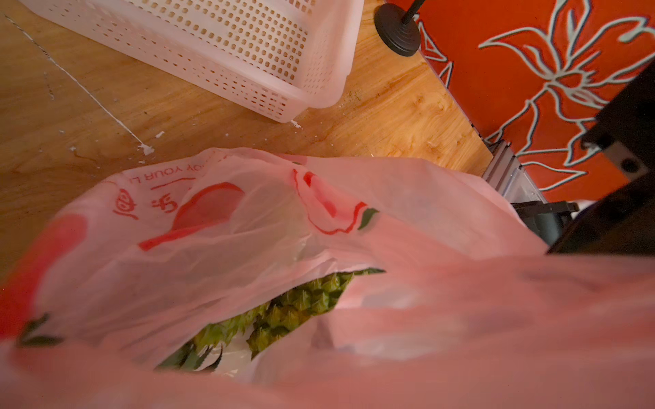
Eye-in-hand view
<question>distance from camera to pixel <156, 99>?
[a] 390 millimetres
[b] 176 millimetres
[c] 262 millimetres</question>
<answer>c</answer>
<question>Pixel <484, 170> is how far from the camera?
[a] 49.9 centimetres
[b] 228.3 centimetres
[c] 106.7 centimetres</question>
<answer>a</answer>
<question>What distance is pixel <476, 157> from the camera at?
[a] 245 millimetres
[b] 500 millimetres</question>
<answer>b</answer>
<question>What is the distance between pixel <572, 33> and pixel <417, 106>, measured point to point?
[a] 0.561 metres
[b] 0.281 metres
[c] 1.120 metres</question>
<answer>b</answer>
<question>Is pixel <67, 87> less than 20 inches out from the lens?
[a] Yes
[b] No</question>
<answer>a</answer>
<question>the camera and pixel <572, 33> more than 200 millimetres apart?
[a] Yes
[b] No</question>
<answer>a</answer>
